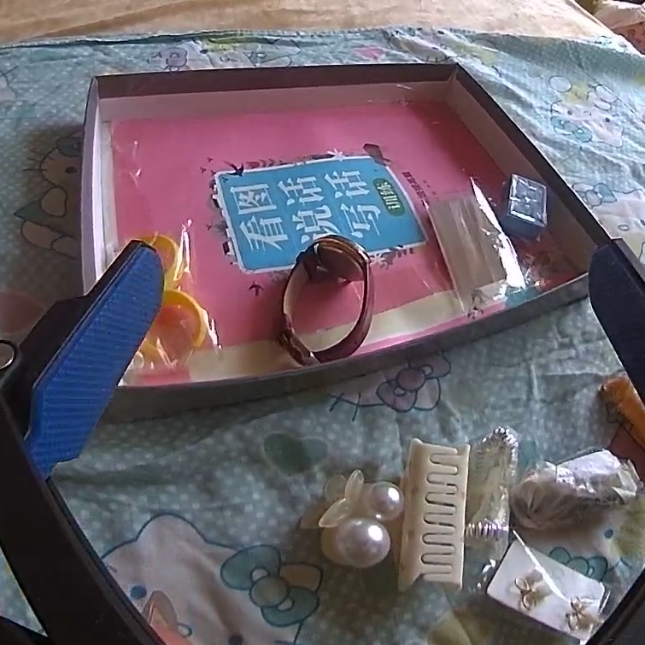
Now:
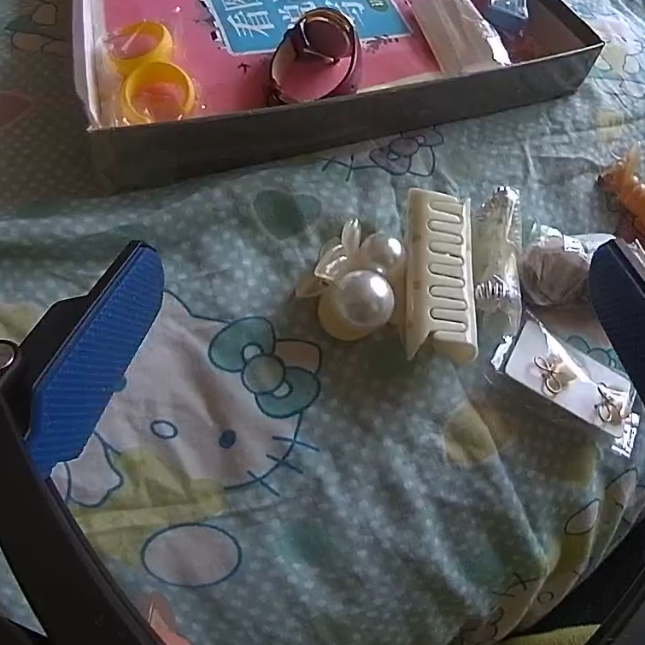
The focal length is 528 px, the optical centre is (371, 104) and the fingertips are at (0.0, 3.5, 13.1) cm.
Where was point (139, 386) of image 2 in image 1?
[160, 596]
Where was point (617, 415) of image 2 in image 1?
[585, 622]
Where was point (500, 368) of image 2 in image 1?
[482, 587]
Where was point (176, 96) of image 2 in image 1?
[189, 325]
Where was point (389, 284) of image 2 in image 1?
[386, 529]
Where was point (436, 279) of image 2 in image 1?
[429, 528]
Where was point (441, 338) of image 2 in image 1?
[428, 580]
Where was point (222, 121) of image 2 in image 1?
[233, 383]
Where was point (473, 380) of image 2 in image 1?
[458, 595]
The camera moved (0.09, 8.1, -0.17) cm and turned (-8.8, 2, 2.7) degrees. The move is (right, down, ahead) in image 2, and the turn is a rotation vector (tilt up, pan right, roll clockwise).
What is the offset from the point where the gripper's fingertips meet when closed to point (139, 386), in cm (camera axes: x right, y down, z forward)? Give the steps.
In image 1: (160, 596)
Lens distortion: too large to triangulate
Estimated depth ≈ 15.8 cm
Right of the camera ≈ -8.4 cm
Down from the camera ≈ 10.3 cm
From the fingertips = (right, down, depth) − fingertips = (-8.4, 10.3, 15.8) − (0.0, 3.5, 13.1) = (-8.4, 6.8, 2.7) cm
Would the fingertips close on that exact spot? no
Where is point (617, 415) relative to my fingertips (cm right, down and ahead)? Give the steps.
In image 1: (585, 622)
Lens distortion: too large to triangulate
Estimated depth ≈ 17.8 cm
Right of the camera ≈ 10.5 cm
Down from the camera ≈ 13.3 cm
From the fingertips = (right, down, depth) − fingertips = (10.5, 13.3, 17.8) − (0.0, 3.5, 13.1) = (10.5, 9.8, 4.7) cm
Would the fingertips close on that exact spot? no
